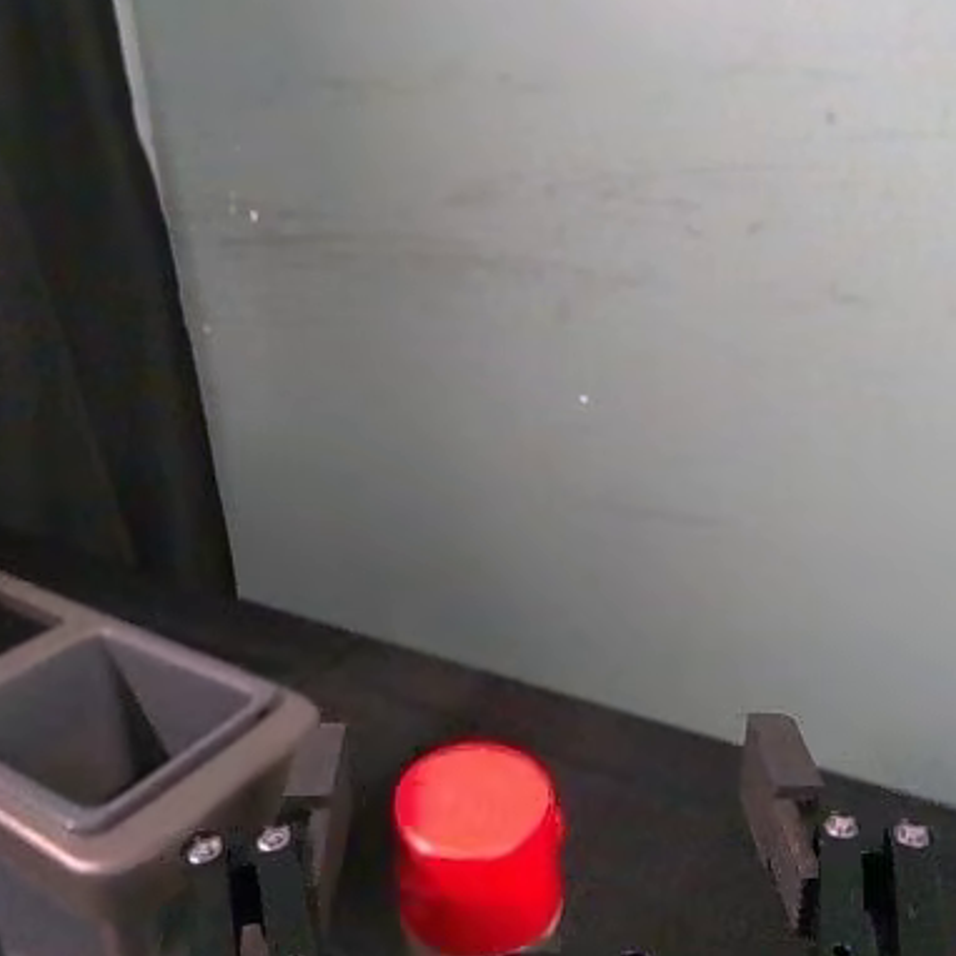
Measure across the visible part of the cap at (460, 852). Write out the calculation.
Actual span ~ 3.0 cm
Edges: (397, 857), (564, 844)
Span in the image = sqrt((564 - 397)**2 + (857 - 844)**2) = 168 px
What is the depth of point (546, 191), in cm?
73.4
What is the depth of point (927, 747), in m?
0.715
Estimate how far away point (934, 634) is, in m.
0.686
